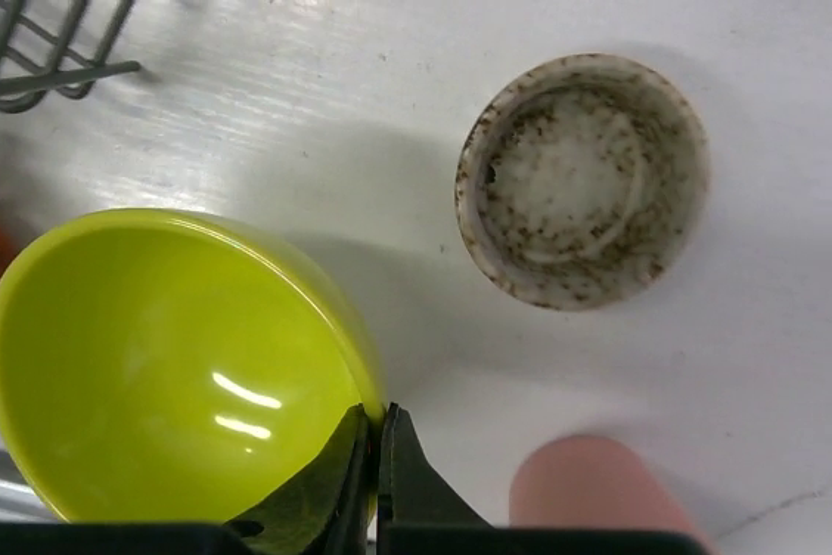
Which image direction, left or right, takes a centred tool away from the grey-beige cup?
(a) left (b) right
a

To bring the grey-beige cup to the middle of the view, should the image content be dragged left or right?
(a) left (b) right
a

